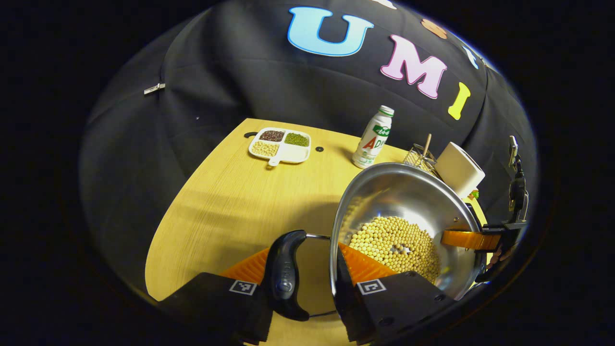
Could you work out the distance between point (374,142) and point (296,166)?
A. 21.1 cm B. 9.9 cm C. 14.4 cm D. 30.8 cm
A.
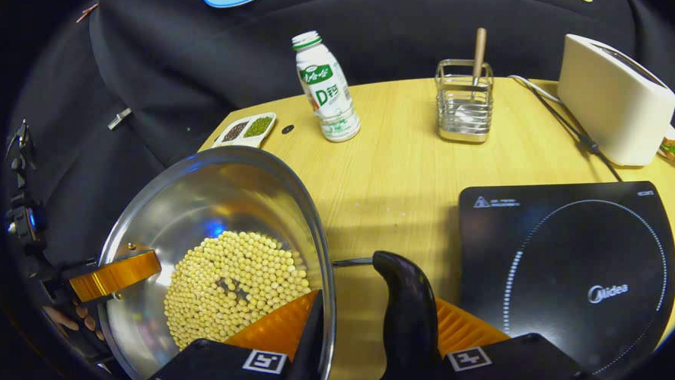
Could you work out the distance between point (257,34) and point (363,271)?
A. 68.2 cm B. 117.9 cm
A.
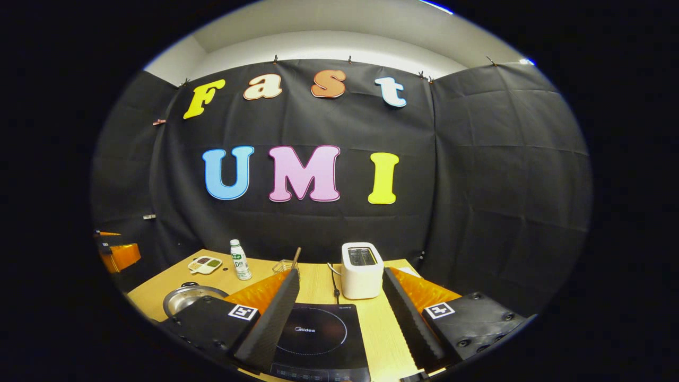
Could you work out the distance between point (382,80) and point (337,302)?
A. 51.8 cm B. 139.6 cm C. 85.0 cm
B.
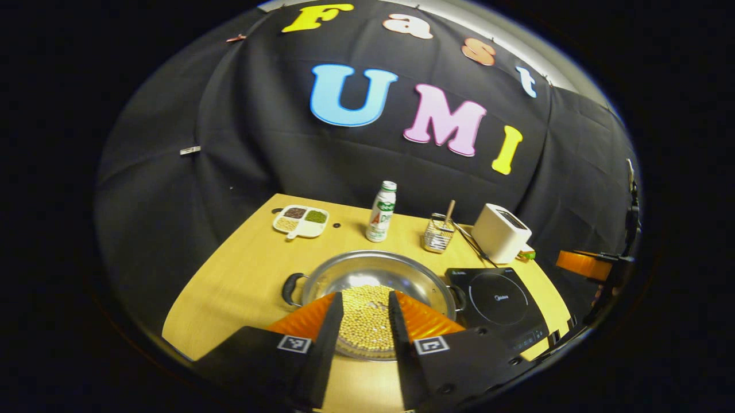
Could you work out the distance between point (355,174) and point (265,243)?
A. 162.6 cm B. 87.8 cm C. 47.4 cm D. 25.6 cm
C.
